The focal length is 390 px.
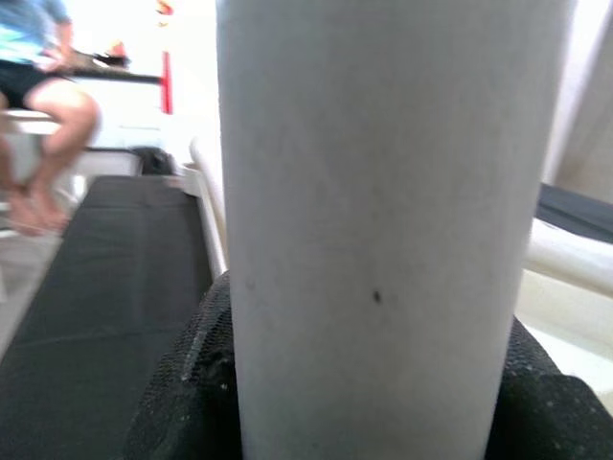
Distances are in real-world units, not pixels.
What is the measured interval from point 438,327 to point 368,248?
1.7cm

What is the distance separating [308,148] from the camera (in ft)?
0.18

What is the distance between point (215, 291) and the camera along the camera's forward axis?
77 millimetres

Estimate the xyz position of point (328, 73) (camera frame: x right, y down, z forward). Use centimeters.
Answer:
(0.3, -2.1, 5.1)

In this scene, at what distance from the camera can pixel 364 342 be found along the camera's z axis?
6.0 centimetres

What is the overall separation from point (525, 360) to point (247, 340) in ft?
0.15

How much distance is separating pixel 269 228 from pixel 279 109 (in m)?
0.02

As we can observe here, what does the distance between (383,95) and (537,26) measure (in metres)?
0.02

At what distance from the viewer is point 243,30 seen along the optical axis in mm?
54

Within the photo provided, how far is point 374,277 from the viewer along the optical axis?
58mm

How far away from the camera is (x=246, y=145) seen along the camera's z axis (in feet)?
0.20

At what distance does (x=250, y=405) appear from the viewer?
0.195ft

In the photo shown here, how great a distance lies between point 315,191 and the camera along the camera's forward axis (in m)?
0.06

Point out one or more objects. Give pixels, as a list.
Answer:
- seated person (39, 76)

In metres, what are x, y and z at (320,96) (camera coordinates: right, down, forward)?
(0.002, -0.018, 0.053)
